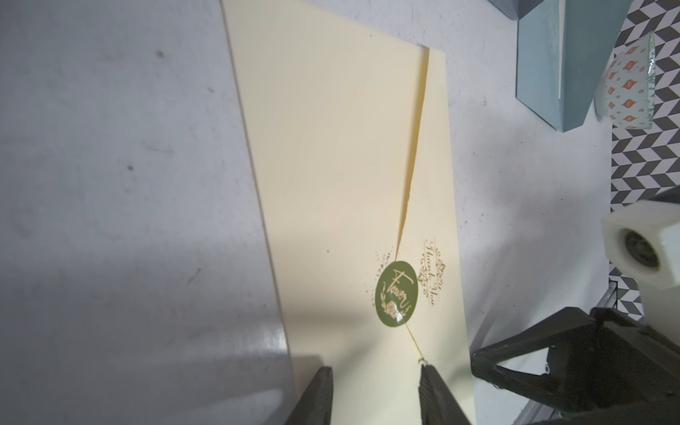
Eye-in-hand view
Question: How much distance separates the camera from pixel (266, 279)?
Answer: 8.6 cm

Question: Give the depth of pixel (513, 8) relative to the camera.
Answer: 19.0 cm

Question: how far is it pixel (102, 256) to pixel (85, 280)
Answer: 0.6 cm

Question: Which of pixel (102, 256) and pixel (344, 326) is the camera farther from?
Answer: pixel (344, 326)

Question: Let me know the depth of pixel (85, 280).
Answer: 6.4 cm

